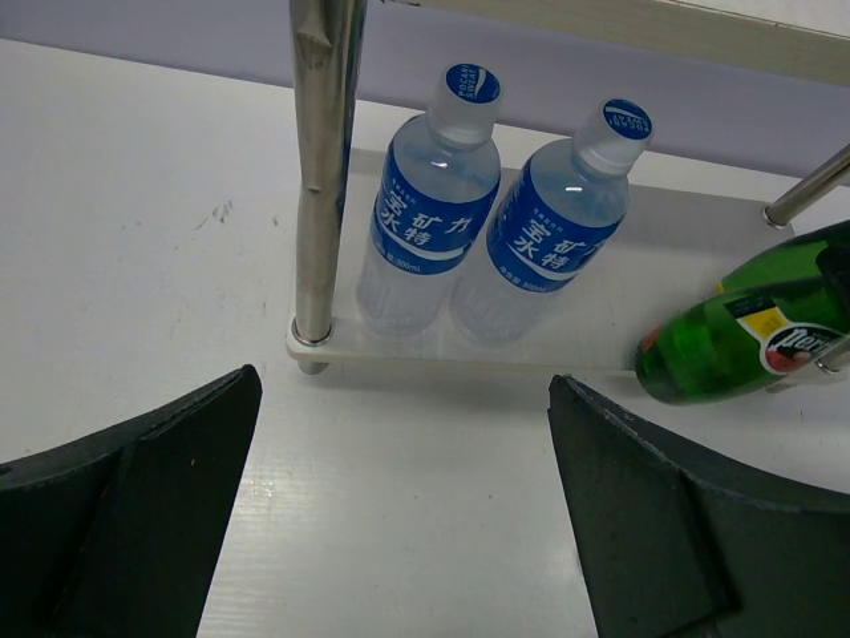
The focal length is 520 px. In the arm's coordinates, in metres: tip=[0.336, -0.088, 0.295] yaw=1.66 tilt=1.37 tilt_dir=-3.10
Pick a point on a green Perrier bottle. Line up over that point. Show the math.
Green Perrier bottle: pixel (731, 346)
Spot straight below the gripper: (333, 513)
Gap right in the image ~ 0.245 m
Gap up in the image ~ 0.096 m
Image right, in the arm's axes = (cos(yaw), sin(yaw)) = (cos(1.66), sin(1.66)) = (-0.089, 0.996)
Image up, in the arm's axes = (-sin(yaw), cos(yaw)) = (-0.996, -0.089)
Move = gap right * image right + gap up * image up = 0.245 * (-0.089, 0.996) + 0.096 * (-0.996, -0.089) = (-0.117, 0.235) m
New position = tip + move = (0.336, -0.088) + (-0.117, 0.235) = (0.219, 0.147) m
Distance to move = sqrt((-0.117)**2 + 0.235**2) = 0.263 m
Already lined up (within 0.02 m)? 0.263 >= 0.02, so no
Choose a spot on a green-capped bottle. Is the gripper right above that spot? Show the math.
Green-capped bottle: pixel (786, 262)
Spot straight below the gripper: (333, 513)
Gap right in the image ~ 0.293 m
Gap up in the image ~ 0.158 m
Image right, in the arm's axes = (cos(yaw), sin(yaw)) = (cos(1.66), sin(1.66)) = (-0.089, 0.996)
Image up, in the arm's axes = (-sin(yaw), cos(yaw)) = (-0.996, -0.089)
Move = gap right * image right + gap up * image up = 0.293 * (-0.089, 0.996) + 0.158 * (-0.996, -0.089) = (-0.183, 0.278) m
New position = tip + move = (0.336, -0.088) + (-0.183, 0.278) = (0.153, 0.190) m
Distance to move = sqrt((-0.183)**2 + 0.278**2) = 0.333 m
Lined up (within 0.02 m)? 0.333 >= 0.02, so no
